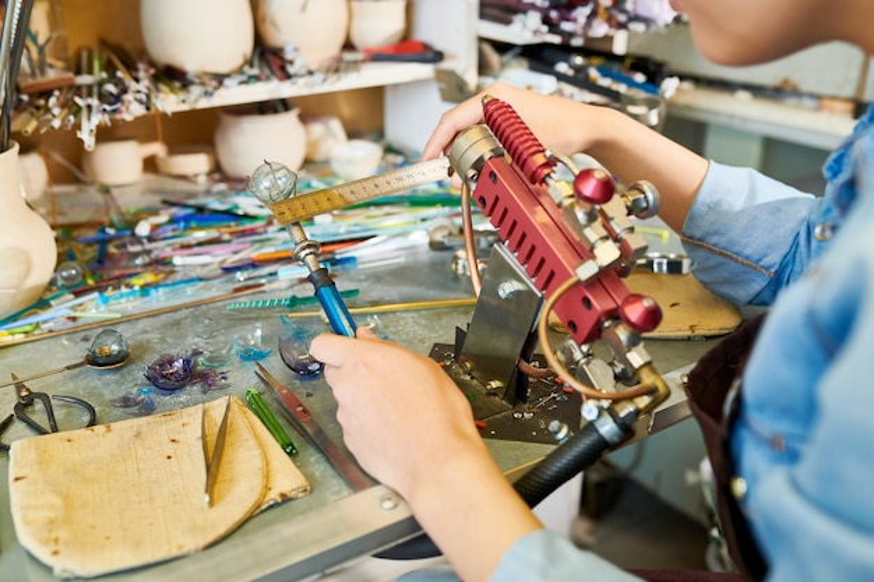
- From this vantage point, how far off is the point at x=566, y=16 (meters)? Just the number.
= 1.395
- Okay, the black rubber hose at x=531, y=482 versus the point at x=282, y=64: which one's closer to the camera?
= black rubber hose at x=531, y=482
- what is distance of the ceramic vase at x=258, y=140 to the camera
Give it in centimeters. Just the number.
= 134.6
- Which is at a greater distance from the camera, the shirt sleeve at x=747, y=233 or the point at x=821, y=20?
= shirt sleeve at x=747, y=233
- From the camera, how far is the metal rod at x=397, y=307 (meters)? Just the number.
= 1.095
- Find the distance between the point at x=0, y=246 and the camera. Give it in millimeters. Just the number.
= 1044
